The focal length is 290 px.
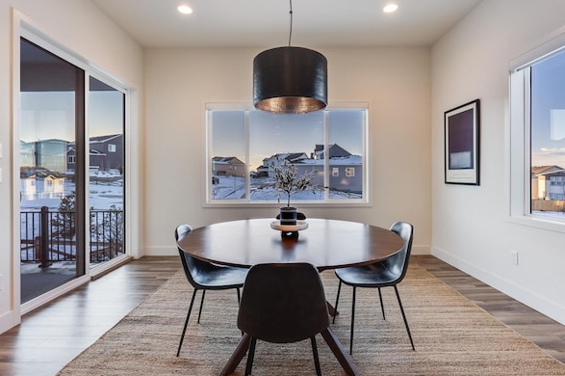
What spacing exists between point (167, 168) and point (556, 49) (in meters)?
4.39

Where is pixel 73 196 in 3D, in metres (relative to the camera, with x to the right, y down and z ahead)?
(-2.16, 0.08, 3.07)

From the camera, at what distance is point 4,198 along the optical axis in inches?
86.6

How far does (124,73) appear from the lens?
147 inches

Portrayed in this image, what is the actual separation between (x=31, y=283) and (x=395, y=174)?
4253 mm

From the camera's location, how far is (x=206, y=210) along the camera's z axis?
424 centimetres

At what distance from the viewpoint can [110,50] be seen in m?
3.47

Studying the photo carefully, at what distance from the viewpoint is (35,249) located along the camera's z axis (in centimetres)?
267

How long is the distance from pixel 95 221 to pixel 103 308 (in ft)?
4.33

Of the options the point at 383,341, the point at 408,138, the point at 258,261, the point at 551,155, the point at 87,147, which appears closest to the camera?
the point at 258,261

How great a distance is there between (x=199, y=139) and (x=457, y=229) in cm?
365

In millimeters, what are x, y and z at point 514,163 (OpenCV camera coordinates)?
(2199, -234, 2685)

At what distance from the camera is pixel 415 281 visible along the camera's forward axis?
3119mm

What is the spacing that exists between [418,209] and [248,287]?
355cm

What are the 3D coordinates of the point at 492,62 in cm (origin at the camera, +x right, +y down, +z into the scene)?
(217, -130, 292)

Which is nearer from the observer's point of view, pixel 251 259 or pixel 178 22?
pixel 251 259

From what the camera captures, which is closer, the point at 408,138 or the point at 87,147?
the point at 87,147

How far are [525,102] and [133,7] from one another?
13.5 ft

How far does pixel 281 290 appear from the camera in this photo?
1.29m

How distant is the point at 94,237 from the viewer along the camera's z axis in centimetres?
348

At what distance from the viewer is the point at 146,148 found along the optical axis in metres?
4.24

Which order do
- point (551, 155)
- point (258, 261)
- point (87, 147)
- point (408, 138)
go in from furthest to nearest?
point (408, 138) > point (87, 147) > point (551, 155) > point (258, 261)

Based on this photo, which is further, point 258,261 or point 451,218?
point 451,218
